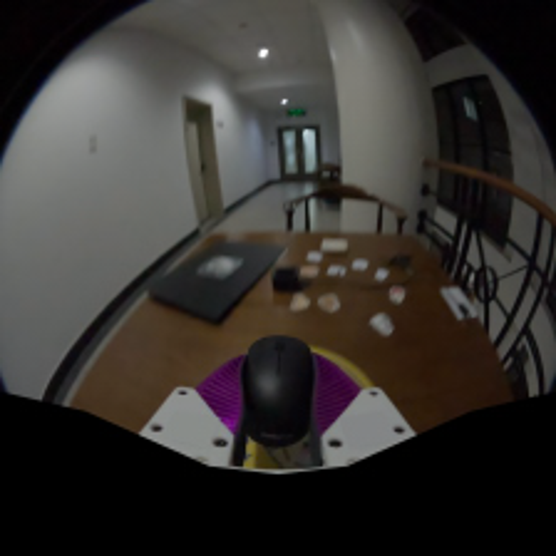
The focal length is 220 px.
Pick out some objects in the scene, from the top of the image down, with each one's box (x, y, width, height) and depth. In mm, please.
wooden chair: [283, 184, 124, 52]; 1204 mm
black laptop: [149, 241, 136, 82]; 431 mm
small white card: [305, 251, 18, 12]; 532 mm
small white card: [352, 258, 18, 13]; 485 mm
small black box: [273, 266, 30, 24]; 401 mm
small white card: [375, 268, 15, 15]; 442 mm

